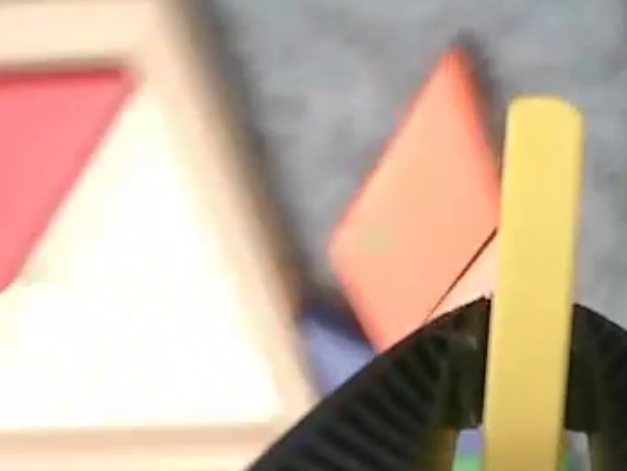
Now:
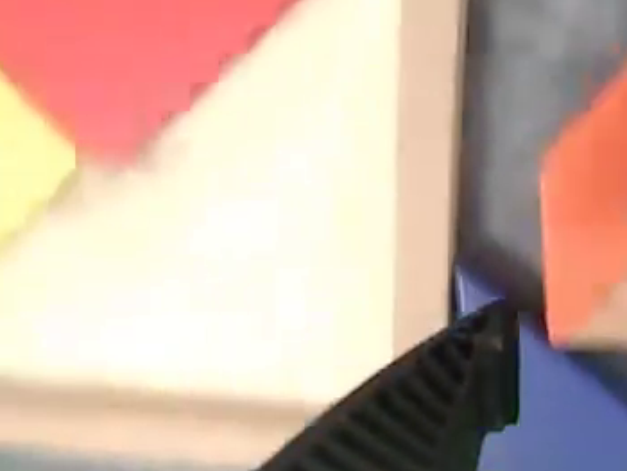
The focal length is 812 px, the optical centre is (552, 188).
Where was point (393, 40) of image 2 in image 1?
[175, 165]
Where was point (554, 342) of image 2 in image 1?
hidden
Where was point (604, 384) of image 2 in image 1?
hidden
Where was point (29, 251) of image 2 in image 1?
out of view
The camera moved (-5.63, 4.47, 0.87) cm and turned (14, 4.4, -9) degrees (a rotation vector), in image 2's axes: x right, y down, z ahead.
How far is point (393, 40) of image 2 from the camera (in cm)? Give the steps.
Same point in image 1: (175, 165)
Lens distortion: small
Corrected for the turn = (175, 165) rotated by (-14, -4.4, 9) degrees = (83, 301)
Disparity in x = 83 - 393 = -310 px
Pixels from centre = 83 - 552 = -469 px
Depth = (focal length * move right - pixels from centre * move ahead) / disparity = (812 * (-5.63) - (-469) * 0.87) / (-310) = (-4571.56 - (-408.03)) / (-310) = -4163.53 / (-310) = 13.4 cm
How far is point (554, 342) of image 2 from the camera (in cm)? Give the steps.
Same point in image 1: hidden, so can't triangulate
Estimated depth: about 15.7 cm
